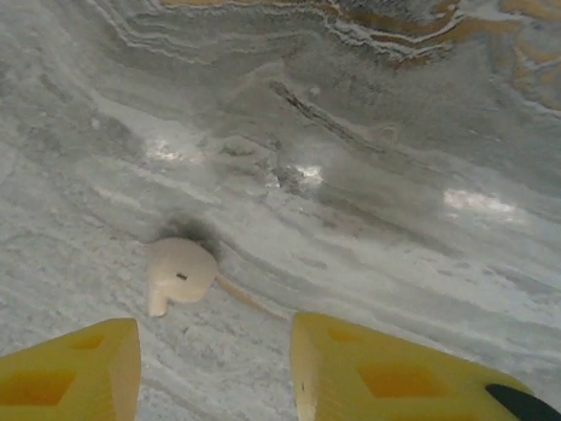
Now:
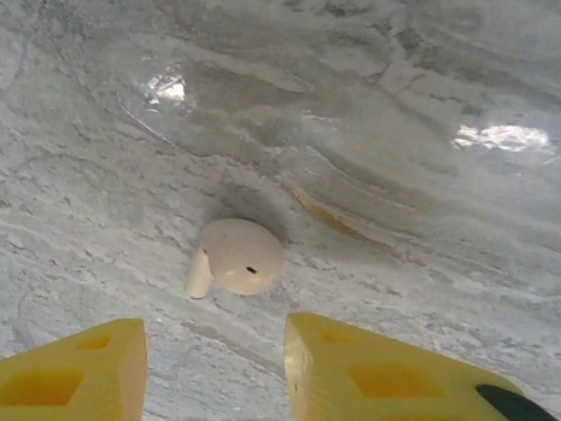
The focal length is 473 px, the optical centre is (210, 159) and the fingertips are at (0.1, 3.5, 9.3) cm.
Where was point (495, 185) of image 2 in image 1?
[353, 277]
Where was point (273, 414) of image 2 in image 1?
out of view
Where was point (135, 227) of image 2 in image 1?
[96, 294]
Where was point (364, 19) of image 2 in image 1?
[250, 159]
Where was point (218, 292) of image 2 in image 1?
[161, 351]
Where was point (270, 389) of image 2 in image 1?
out of view
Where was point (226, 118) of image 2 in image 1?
[161, 217]
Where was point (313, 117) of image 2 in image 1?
[222, 221]
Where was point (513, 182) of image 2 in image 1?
[365, 276]
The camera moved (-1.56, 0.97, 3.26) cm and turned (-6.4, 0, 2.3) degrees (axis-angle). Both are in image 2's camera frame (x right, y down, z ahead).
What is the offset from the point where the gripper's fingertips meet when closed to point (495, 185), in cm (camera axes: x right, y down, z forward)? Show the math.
In image 1: (353, 277)
Lens distortion: small
With the camera's turn undone = (353, 277) rotated by (6.4, 0, -2.3) degrees = (354, 217)
Disparity in x = 354 − 495 = -141 px
Pixels from centre = 354 − 210 = 144 px
Depth = (focal length × move right − pixels from centre × move ahead) ÷ disparity = (473 × (-1.56) − 144 × 3.26) ÷ (-141) = (-737.88 − 469.44) ÷ (-141) = -1207.32 ÷ (-141) = 8.6 cm
Right of the camera = (x − centre x) × depth ÷ focal length = (495 − 210) × 8.6 ÷ 473 = 5.2 cm
Down from the camera = (y − centre y) × depth ÷ focal length = (185 − 159) × 8.6 ÷ 473 = 0.5 cm
From the fingertips = (right, down, depth) − fingertips = (5.2, 0.5, 8.6) − (0.1, 3.5, 9.3) = (5.1, -3.0, -0.7) cm
Would the fingertips close on that exact spot? no
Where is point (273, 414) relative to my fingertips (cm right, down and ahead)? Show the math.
In image 1: out of view, so can't triangulate
Depth ≈ 14.8 cm
Right of the camera = (x − centre x) × depth ÷ focal length = (273 − 210) × 14.8 ÷ 473 = 2.0 cm
Down from the camera = (y − centre y) × depth ÷ focal length = (414 − 159) × 14.8 ÷ 473 = 8.0 cm
From the fingertips = (right, down, depth) − fingertips = (2.0, 8.0, 14.8) − (0.1, 3.5, 9.3) = (1.9, 4.5, 5.5) cm
Would the fingertips close on that exact spot? no
